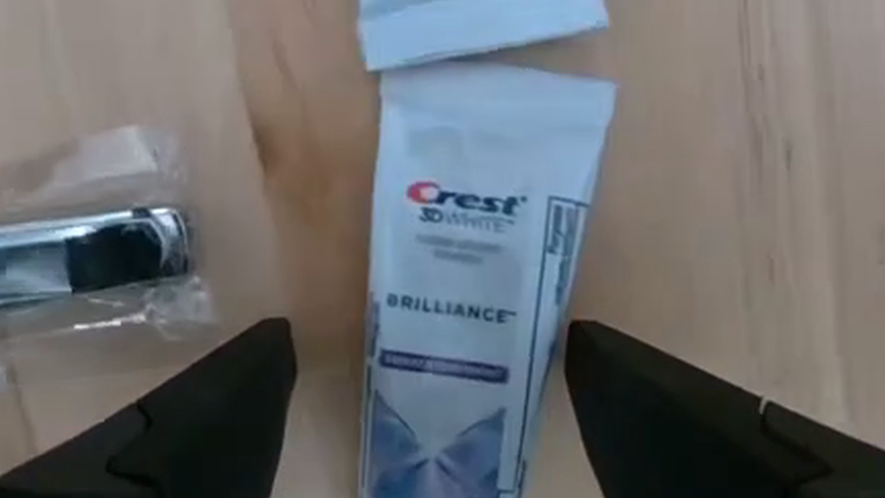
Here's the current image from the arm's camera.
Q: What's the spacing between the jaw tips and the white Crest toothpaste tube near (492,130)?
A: around 0.038 meters
